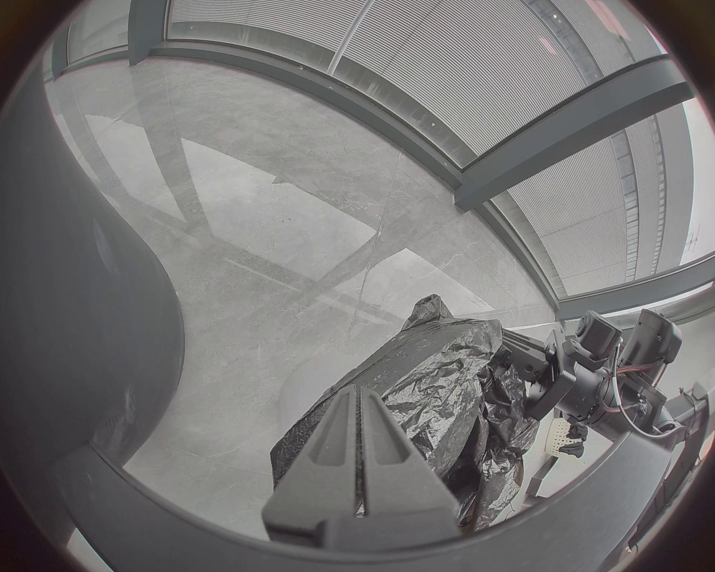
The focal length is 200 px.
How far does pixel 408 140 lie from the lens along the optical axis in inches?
21.88

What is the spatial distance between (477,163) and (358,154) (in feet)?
1.57

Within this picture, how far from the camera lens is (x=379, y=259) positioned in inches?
16.91

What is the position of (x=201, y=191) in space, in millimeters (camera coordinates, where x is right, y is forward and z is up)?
(-290, 281, 176)

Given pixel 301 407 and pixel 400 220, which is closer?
pixel 301 407

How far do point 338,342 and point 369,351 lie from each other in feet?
0.23

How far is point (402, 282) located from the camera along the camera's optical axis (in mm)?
446

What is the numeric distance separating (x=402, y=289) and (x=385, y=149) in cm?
46.2

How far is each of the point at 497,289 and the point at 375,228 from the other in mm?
585

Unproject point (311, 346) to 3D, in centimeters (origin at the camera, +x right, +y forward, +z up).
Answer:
(-8.0, 32.3, -10.5)

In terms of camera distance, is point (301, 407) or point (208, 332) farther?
point (301, 407)

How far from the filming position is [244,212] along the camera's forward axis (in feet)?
1.03

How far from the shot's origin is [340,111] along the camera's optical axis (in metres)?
0.50

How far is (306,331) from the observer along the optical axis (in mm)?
325

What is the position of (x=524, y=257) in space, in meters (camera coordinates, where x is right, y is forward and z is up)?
(0.905, 0.848, 0.155)

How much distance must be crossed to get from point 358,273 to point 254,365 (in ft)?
0.84

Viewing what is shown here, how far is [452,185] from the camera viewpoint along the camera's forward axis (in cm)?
66.0

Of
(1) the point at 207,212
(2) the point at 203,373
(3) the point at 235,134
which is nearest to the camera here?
(2) the point at 203,373

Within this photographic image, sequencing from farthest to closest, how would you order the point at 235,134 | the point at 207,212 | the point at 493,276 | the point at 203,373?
the point at 493,276
the point at 235,134
the point at 207,212
the point at 203,373

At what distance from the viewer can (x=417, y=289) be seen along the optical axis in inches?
18.21

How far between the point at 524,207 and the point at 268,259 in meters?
1.01

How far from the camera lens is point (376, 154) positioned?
517 millimetres

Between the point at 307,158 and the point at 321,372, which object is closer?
the point at 321,372
